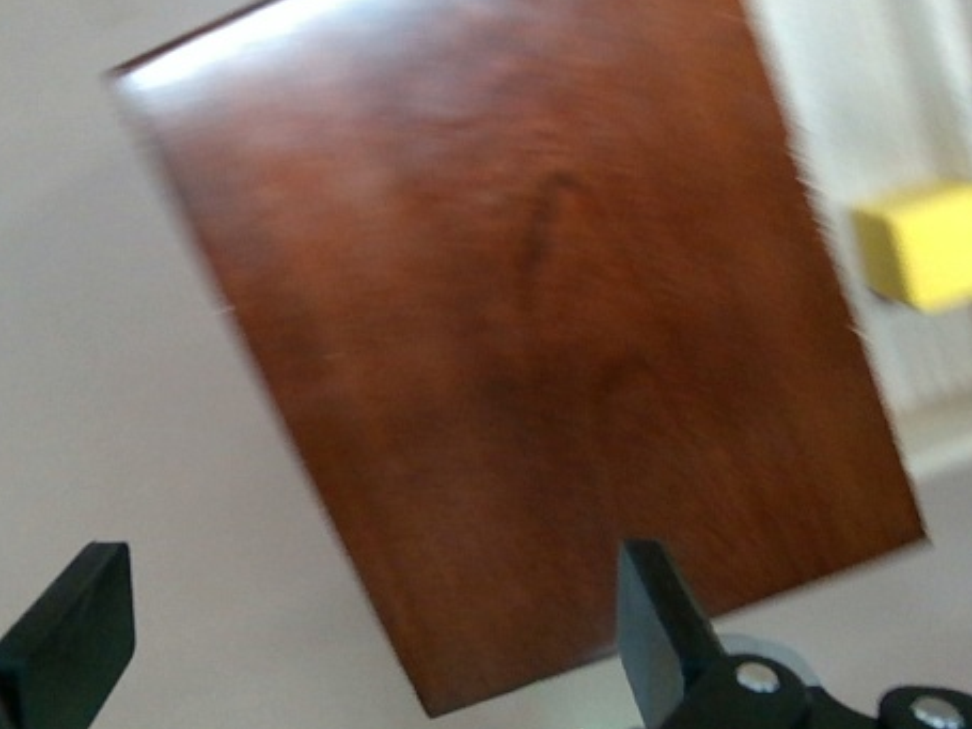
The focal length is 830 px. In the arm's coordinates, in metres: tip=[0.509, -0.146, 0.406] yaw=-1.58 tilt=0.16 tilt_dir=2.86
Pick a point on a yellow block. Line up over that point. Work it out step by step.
Yellow block: pixel (936, 242)
Going straight down, the gripper lands at: (422, 288)
Error right in the picture ≈ 0.246 m
Error up in the picture ≈ 0.006 m
Picture right, in the arm's axes = (cos(yaw), sin(yaw)) = (cos(-1.58), sin(-1.58)) = (-0.009, -1.000)
Picture up, in the arm's axes = (-sin(yaw), cos(yaw)) = (1.000, -0.009)
Move = error right · picture right + error up · picture up = 0.246 · (-0.009, -1.000) + 0.006 · (1.000, -0.009) = (0.004, -0.246) m
New position = tip + move = (0.509, -0.146) + (0.004, -0.246) = (0.513, -0.392) m
Distance to move = √(0.004² + (-0.246)²) = 0.246 m
Lined up to begin with (within 0.02 m)? 0.246 ≥ 0.02, so no
